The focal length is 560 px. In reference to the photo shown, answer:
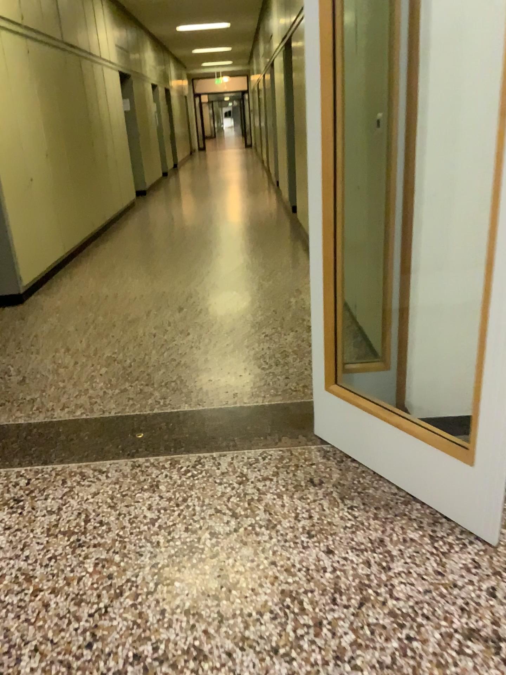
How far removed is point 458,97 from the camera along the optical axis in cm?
203

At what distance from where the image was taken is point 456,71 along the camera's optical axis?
2006 mm

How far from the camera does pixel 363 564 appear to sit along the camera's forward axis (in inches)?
72.0

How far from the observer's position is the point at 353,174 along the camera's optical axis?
322 centimetres

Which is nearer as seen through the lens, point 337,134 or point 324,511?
point 324,511

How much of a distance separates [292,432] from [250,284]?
2.43 metres

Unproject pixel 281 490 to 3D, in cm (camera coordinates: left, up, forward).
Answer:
(-12, -63, 222)

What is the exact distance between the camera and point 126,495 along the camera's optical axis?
2.25m

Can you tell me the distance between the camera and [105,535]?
2.04m

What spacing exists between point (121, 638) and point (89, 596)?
0.68 feet

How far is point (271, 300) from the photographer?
177 inches

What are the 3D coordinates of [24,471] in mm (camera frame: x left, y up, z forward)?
(994, -618, 2453)

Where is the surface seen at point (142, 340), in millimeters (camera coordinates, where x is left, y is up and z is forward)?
(752, -69, 3867)

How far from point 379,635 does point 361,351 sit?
1744mm

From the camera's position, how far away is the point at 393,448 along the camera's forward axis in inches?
84.6

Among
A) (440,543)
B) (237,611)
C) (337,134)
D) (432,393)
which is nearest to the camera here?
(237,611)

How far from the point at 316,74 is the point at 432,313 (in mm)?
1040

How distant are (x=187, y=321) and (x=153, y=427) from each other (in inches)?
59.5

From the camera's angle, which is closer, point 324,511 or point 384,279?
point 324,511

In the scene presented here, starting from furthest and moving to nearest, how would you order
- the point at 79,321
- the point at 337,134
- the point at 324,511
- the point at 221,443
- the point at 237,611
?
the point at 79,321 → the point at 221,443 → the point at 337,134 → the point at 324,511 → the point at 237,611

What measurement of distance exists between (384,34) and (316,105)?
1.09 metres

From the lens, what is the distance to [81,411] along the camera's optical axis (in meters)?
2.96

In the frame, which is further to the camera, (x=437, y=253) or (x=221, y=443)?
(x=221, y=443)
